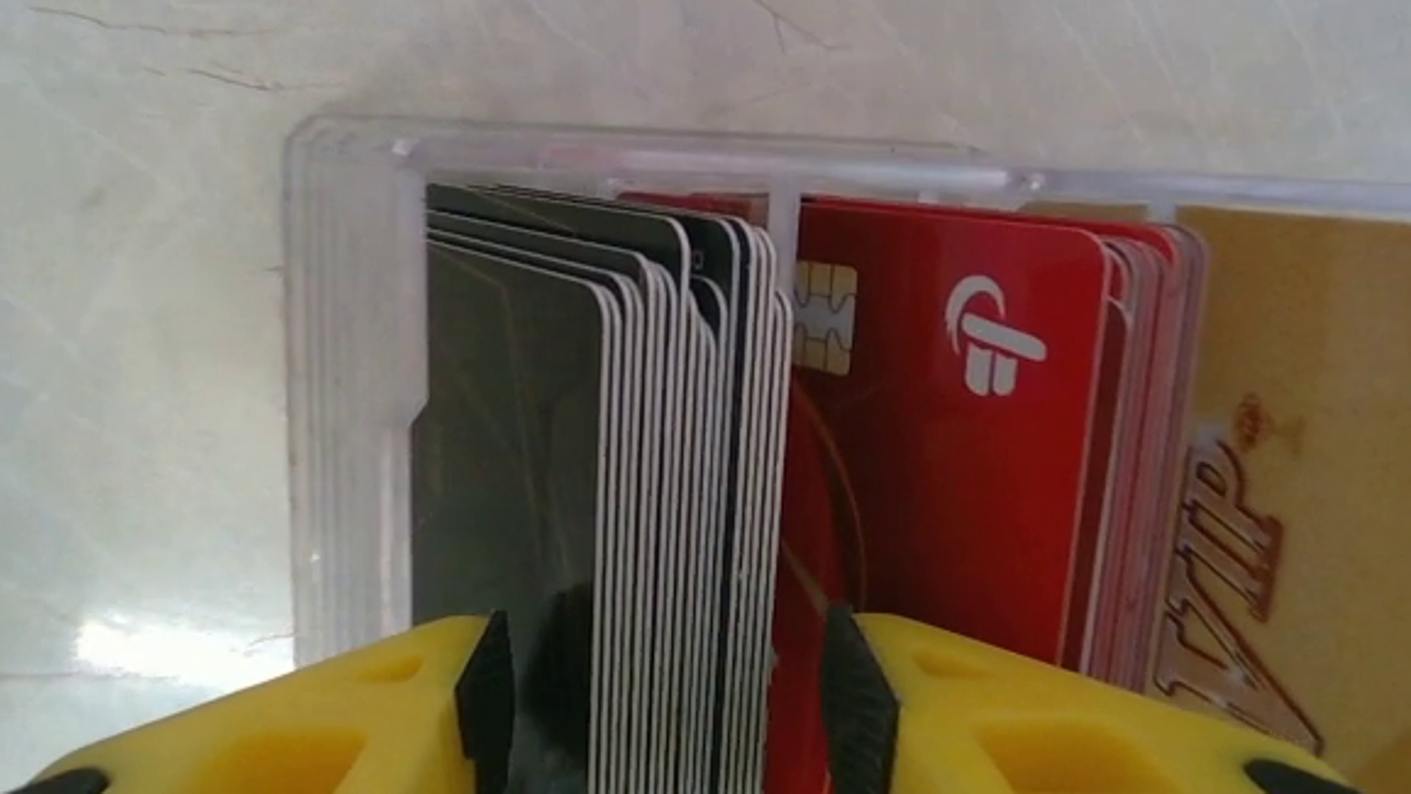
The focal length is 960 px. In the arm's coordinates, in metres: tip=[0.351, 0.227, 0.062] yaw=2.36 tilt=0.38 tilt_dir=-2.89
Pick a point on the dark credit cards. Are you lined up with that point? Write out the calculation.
Dark credit cards: pixel (594, 475)
Where the gripper would land: (667, 666)
Gap right in the picture ≈ -0.007 m
Gap up in the picture ≈ 0.023 m
Picture right, in the arm's axes = (cos(yaw), sin(yaw)) = (cos(2.36), sin(2.36)) = (-0.710, 0.704)
Picture up, in the arm's axes = (-sin(yaw), cos(yaw)) = (-0.704, -0.710)
Move = gap right × picture right + gap up × picture up = -0.007 × (-0.710, 0.704) + 0.023 × (-0.704, -0.710) = (-0.011, -0.021) m
Target = tip + move = (0.351, 0.227) + (-0.011, -0.021) = (0.340, 0.206) m
Length of the move = √((-0.011)² + (-0.021)²) = 0.024 m
Lined up (within 0.02 m)? 0.024 ≥ 0.02, so no
